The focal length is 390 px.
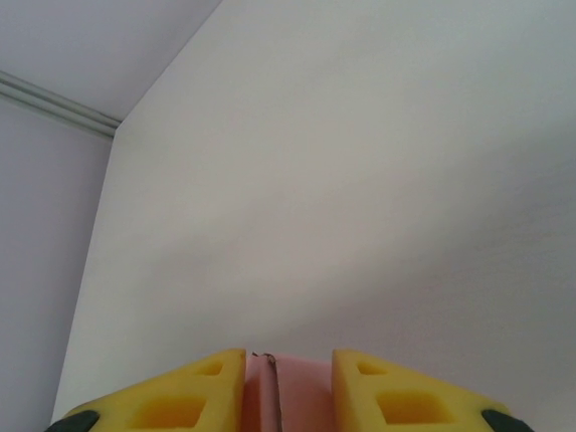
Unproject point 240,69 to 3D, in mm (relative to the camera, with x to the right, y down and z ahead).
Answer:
(-46, -142, 381)

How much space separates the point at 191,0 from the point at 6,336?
56.1cm

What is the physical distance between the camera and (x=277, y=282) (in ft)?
0.82

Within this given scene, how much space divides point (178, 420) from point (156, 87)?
0.60 m

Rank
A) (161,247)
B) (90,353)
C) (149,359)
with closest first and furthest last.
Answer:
1. (149,359)
2. (161,247)
3. (90,353)

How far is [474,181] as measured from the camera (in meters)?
0.17

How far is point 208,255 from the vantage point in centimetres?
32.8

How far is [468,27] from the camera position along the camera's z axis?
0.19 m

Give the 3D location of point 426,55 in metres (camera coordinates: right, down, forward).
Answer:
(0.074, -0.085, 0.207)

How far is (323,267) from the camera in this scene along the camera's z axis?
8.74 inches

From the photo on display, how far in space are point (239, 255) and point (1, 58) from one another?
2.068 feet

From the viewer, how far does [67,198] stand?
0.70m

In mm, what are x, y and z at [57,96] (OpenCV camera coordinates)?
(-427, -221, 725)

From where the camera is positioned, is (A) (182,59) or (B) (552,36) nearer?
(B) (552,36)

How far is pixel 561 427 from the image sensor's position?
122mm

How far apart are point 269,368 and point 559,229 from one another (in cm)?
11.6

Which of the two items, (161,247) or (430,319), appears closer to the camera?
(430,319)

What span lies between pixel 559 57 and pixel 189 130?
0.36 metres

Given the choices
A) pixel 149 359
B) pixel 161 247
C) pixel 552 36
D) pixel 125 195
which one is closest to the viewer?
pixel 552 36

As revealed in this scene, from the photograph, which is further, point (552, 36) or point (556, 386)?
point (552, 36)

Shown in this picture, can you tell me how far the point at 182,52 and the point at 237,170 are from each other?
12.01 inches

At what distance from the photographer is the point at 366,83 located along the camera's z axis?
0.777 feet

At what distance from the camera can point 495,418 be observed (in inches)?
2.41
